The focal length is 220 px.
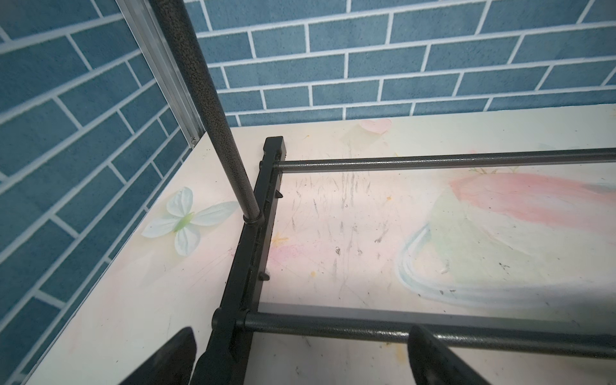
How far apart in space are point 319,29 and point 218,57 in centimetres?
16.3

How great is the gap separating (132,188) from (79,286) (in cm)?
13.7

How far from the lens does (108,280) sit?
0.22 m

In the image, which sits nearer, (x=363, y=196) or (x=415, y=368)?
(x=415, y=368)

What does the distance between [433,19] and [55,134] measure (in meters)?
0.49

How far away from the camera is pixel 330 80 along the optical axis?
0.36 m

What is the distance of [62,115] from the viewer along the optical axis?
9.81 inches

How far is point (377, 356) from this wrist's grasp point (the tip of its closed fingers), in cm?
9.3

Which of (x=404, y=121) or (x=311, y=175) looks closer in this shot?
(x=311, y=175)

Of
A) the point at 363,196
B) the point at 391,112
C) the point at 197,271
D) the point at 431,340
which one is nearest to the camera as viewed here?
the point at 431,340

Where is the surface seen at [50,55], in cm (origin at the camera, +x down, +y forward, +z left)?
(-15.7, 23.8, 27.6)

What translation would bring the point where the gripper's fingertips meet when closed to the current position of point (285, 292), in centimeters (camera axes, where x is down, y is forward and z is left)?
(2.0, 9.4, 1.4)

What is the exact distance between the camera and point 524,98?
0.35 meters

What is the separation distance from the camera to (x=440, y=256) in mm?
196

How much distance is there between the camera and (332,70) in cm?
34.6

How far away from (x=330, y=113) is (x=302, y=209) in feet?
0.73

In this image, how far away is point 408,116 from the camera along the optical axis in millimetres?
371

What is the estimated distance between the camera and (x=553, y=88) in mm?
339

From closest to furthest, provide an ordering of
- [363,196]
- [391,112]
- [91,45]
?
[363,196], [91,45], [391,112]

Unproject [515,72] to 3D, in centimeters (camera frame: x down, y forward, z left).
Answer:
(-19.1, 32.9, -32.6)

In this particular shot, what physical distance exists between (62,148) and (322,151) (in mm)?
317

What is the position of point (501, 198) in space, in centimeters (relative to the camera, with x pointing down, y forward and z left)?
(-0.8, 23.1, -21.5)

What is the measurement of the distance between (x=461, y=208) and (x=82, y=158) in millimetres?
448

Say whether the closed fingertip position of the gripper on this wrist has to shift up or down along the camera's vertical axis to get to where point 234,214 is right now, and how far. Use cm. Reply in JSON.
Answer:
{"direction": "up", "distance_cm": 4.1}

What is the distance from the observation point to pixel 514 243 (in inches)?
7.76

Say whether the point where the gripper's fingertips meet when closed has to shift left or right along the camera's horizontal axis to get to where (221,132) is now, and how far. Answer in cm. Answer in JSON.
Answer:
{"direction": "left", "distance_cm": 5.5}

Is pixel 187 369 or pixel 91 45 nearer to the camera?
pixel 187 369
